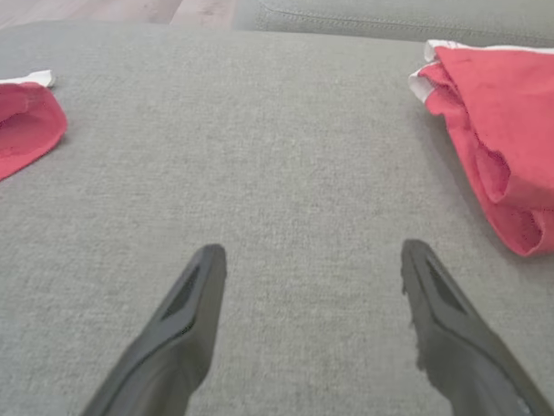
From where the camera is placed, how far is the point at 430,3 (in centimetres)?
57.9

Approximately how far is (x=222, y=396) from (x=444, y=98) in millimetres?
191

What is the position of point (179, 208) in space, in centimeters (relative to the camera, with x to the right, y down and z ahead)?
(-4.6, 0.0, 21.5)

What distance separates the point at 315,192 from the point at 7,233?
141 mm

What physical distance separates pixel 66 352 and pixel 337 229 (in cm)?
12.0

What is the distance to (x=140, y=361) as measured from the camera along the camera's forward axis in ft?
0.243

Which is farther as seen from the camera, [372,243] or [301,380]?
[372,243]

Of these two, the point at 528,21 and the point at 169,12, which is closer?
the point at 528,21

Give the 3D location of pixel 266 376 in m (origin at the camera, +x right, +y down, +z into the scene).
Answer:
(-0.004, 0.060, 0.159)

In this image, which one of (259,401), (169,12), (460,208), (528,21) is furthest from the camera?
(169,12)

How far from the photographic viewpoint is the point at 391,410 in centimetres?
15.1

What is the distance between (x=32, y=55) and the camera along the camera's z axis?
1.139 ft

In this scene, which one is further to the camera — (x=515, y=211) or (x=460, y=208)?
(x=460, y=208)

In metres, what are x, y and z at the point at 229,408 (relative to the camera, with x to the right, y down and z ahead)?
(-0.016, 0.068, 0.152)

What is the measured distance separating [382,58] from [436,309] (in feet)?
1.036

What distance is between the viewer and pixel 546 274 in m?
0.190

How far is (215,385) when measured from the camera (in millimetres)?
157

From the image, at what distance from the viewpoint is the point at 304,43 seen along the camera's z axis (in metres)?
0.379

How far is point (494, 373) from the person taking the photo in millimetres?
65

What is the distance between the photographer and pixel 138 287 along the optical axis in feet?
0.601

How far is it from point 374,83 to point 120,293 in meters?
0.224

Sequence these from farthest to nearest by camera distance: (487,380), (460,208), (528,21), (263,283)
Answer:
(528,21), (460,208), (263,283), (487,380)

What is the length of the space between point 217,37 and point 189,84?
99 mm
